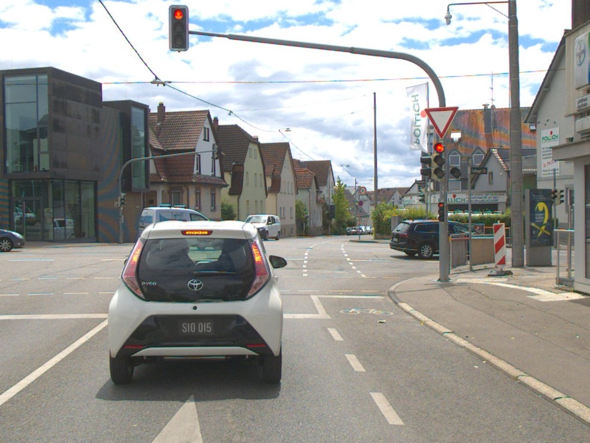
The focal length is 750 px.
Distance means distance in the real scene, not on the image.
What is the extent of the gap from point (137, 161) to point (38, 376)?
140 ft

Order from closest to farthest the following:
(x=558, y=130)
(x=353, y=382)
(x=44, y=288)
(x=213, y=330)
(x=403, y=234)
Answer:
(x=213, y=330) < (x=353, y=382) < (x=44, y=288) < (x=403, y=234) < (x=558, y=130)

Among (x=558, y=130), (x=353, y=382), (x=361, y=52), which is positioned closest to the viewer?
(x=353, y=382)

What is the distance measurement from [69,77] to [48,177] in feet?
19.8

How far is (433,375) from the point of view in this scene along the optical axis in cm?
764

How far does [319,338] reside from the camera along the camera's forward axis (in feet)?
31.2

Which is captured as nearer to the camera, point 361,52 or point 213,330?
point 213,330

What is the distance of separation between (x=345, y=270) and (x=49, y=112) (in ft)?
88.2

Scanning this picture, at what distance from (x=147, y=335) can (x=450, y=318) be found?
6.17 meters

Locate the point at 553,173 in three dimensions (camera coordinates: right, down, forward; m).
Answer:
(17.39, -3.11, 50.53)

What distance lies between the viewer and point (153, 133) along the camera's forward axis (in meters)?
66.1

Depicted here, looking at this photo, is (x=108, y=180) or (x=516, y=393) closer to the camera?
(x=516, y=393)

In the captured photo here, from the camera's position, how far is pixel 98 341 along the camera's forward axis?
30.6 ft

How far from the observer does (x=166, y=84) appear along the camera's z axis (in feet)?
107

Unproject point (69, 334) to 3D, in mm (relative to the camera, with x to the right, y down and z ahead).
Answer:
(-3041, 1445, 10026)

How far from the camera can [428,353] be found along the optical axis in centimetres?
886

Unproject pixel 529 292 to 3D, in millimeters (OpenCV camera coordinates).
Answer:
(4395, 1274, 14113)

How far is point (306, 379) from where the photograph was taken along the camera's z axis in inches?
286

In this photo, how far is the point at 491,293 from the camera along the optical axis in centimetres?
1419

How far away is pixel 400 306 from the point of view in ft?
44.6

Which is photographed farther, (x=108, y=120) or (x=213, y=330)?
(x=108, y=120)

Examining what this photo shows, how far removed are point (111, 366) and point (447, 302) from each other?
7812mm

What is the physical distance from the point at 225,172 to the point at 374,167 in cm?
2195
